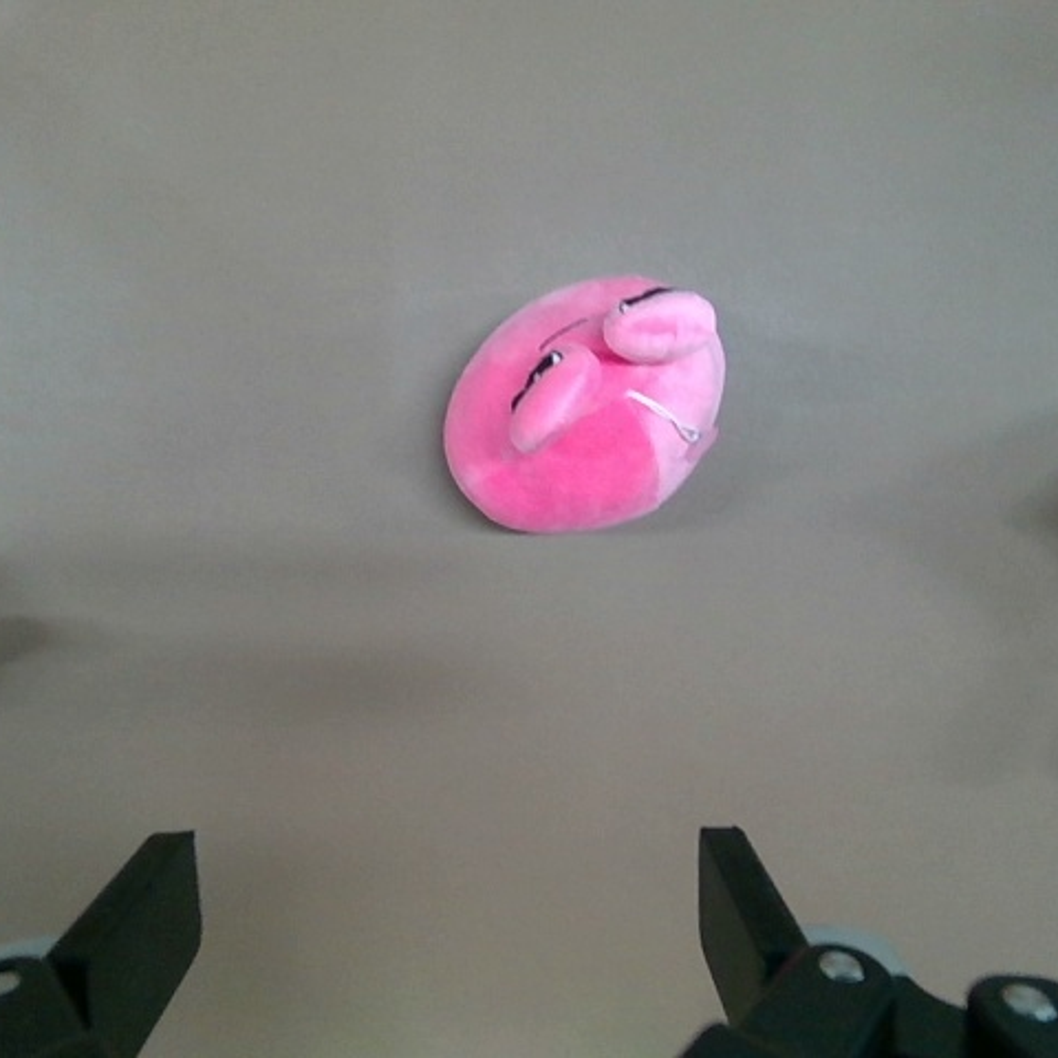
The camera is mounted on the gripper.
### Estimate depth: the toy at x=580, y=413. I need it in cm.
roughly 48.1 cm

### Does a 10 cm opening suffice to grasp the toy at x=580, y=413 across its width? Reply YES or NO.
NO

